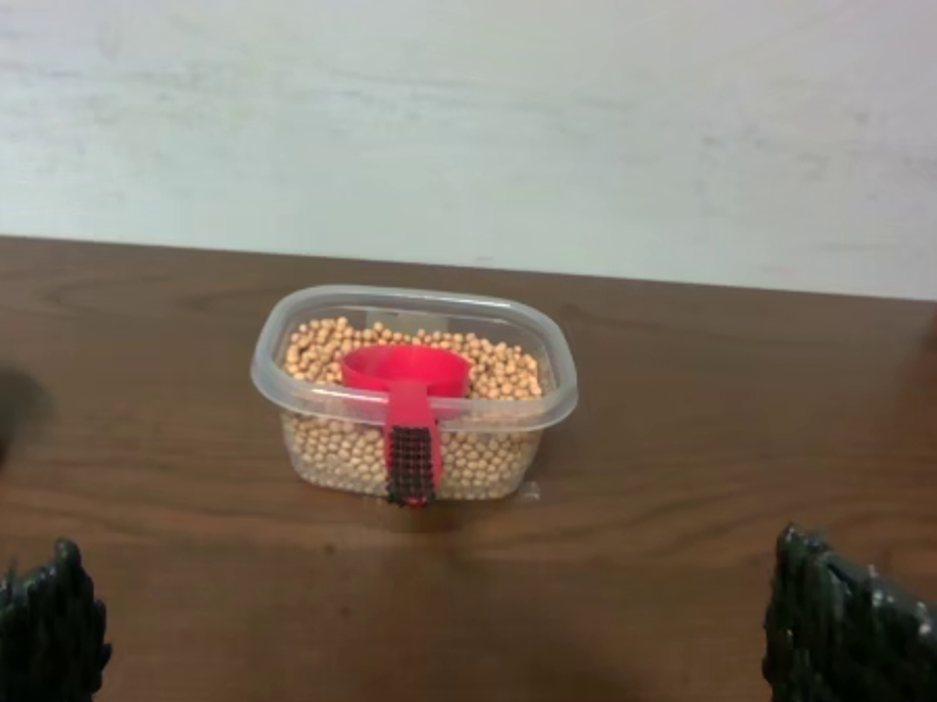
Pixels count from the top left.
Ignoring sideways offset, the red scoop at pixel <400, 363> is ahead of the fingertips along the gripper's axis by 25.5 cm.
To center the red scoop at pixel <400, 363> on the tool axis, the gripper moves 1.2 cm left and 7.4 cm down.
